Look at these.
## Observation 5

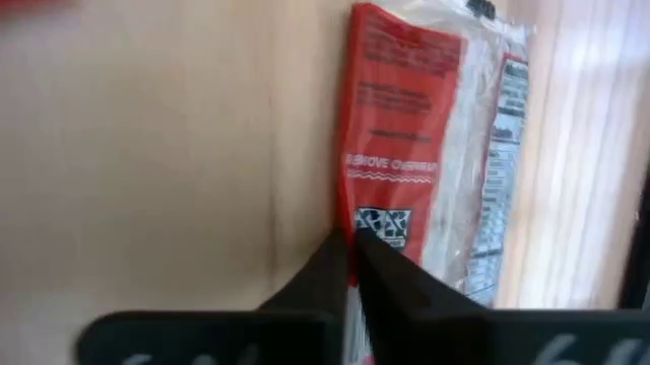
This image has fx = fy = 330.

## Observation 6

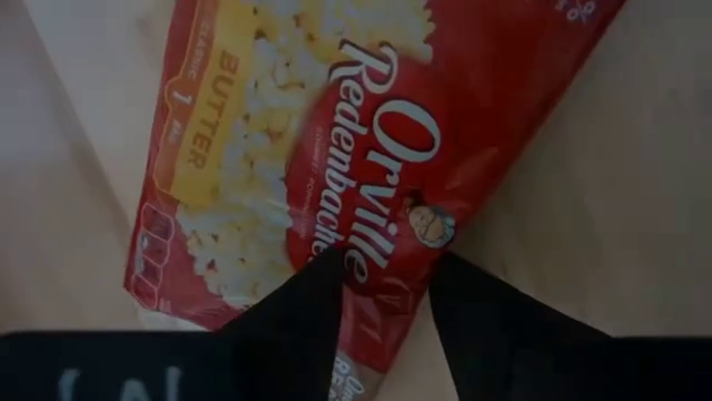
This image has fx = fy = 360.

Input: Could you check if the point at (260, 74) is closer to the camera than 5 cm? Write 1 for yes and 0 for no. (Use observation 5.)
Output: 0
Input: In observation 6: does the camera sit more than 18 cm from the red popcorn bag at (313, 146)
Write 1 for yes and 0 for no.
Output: 0
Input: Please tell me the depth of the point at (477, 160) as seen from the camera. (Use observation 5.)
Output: 13.9 cm
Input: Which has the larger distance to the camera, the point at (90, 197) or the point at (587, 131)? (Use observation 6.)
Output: the point at (90, 197)
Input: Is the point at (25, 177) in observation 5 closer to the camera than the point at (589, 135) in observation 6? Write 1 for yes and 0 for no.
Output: 1
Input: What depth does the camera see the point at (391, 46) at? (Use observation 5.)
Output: 10.3 cm
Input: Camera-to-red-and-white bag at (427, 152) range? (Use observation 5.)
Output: 11.9 cm
